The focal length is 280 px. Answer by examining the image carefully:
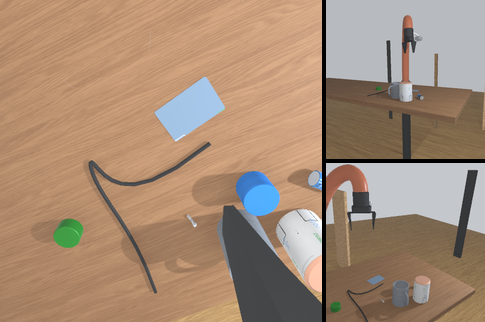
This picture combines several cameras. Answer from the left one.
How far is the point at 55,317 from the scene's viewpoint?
21.60 inches

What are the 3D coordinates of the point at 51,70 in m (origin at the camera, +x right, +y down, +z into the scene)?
(-0.143, -0.119, 0.368)

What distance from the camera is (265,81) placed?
1.224 feet

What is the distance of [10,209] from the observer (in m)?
0.452

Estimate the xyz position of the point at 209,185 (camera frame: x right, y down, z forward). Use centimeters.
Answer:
(7.7, 3.8, 43.5)

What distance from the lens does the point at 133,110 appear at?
389 mm

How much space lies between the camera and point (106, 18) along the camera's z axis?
34.5cm

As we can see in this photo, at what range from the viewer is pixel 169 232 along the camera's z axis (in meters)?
0.471

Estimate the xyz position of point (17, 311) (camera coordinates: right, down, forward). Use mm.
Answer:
(-275, 288, 541)

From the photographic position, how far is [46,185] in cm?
43.5

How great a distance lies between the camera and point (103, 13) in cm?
34.2

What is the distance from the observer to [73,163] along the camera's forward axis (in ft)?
1.380
